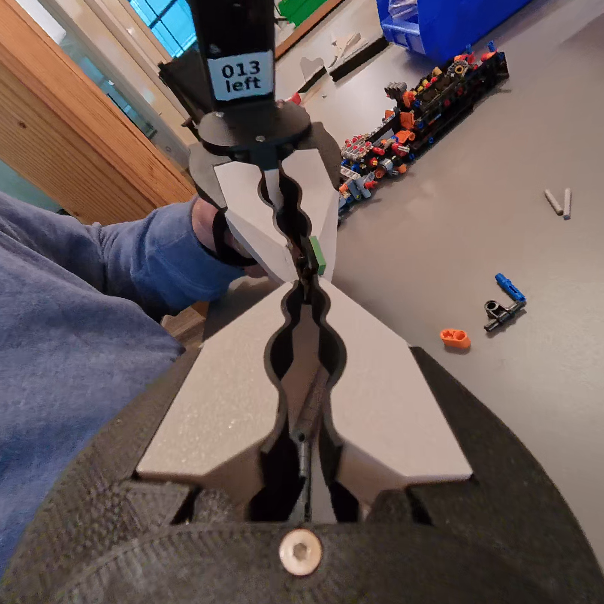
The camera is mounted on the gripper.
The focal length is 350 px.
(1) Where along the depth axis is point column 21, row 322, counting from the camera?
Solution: around 23.6 cm
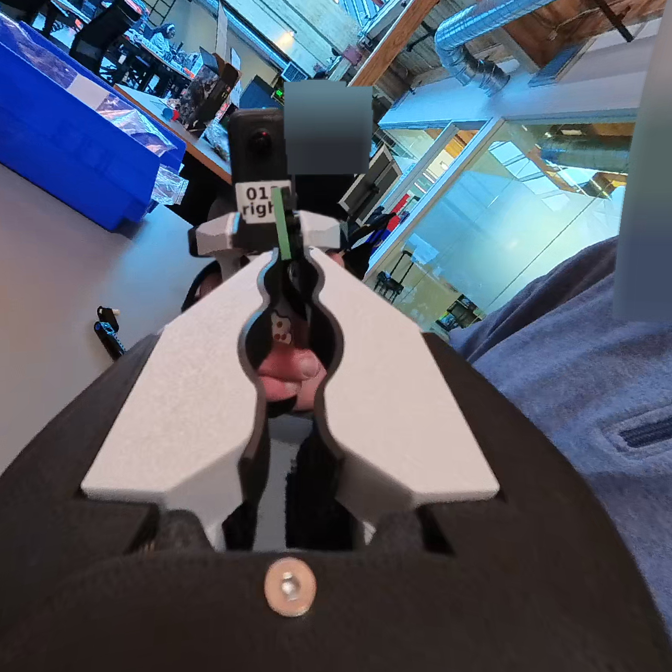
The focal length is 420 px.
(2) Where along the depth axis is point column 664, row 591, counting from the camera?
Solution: around 19.2 cm
